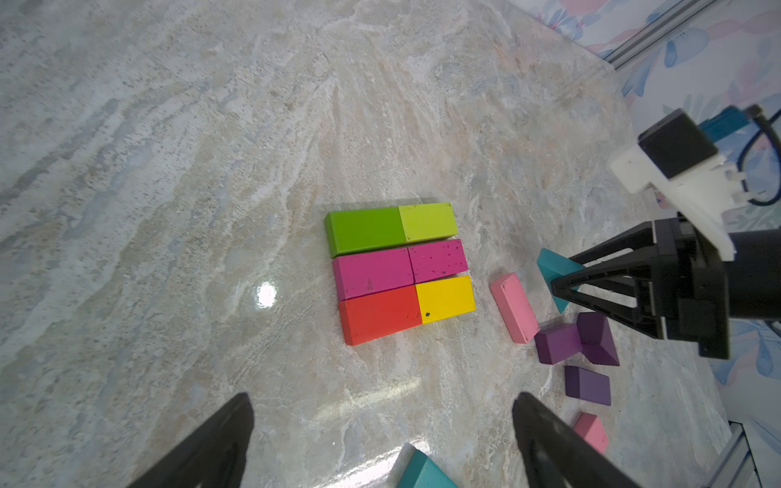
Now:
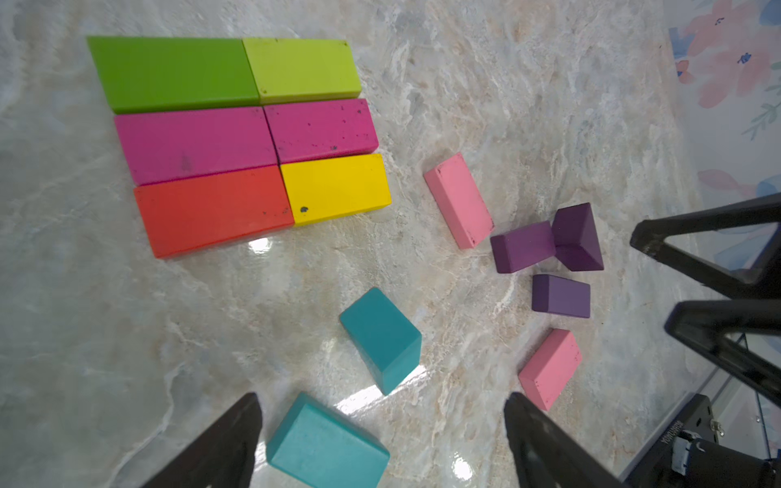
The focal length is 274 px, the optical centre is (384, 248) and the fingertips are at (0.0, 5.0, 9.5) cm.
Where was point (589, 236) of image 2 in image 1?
[606, 336]
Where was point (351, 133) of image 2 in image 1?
[453, 262]
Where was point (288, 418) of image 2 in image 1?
[411, 469]
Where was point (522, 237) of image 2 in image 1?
[557, 335]
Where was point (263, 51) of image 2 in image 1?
[408, 213]
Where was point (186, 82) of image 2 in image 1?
[372, 235]
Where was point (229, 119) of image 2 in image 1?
[391, 256]
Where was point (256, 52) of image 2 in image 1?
[405, 214]
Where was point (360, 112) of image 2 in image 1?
[457, 248]
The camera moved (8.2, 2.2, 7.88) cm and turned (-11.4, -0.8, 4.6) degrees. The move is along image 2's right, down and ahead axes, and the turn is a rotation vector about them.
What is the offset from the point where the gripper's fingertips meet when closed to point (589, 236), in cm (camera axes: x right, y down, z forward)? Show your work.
Match in image 1: (606, 336)
Lens distortion: small, but non-square pixels can throw off triangulation
Depth ~ 23.2 cm
Right of the camera = (x - centre x) * depth / focal length = (589 - 384) * 23.2 / 274 = 17.4 cm
Down from the camera = (y - centre y) * depth / focal length = (236 - 248) * 23.2 / 274 = -1.0 cm
Offset = (right, down, depth) - fingertips = (17.4, -1.0, 23.2) - (0.0, 5.0, 9.5) = (17.4, -6.0, 13.7) cm
If I closed now, would that point be between the fingertips? no
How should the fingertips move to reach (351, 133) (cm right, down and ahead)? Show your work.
Match in image 1: (453, 262)
Lens distortion: small
Corrected for the turn = (453, 262) rotated by (11.4, 0.8, -4.6) degrees = (457, 201)
Disparity in x = 457 - 351 = 106 px
Pixels from centre = 457 - 384 = 73 px
Depth = (focal length * move right - pixels from centre * move ahead) / disparity = (274 * 8.2 - 73 * 7.88) / 106 = (2246.8 - 575.24) / 106 = 1671.56 / 106 = 15.8 cm
Right of the camera ~ -1.9 cm
Down from the camera ~ -6.2 cm
Offset = (right, down, depth) - fingertips = (-1.9, -6.2, 15.8) - (0.0, 5.0, 9.5) = (-1.9, -11.2, 6.3) cm
If I closed now, would that point be between the fingertips? no
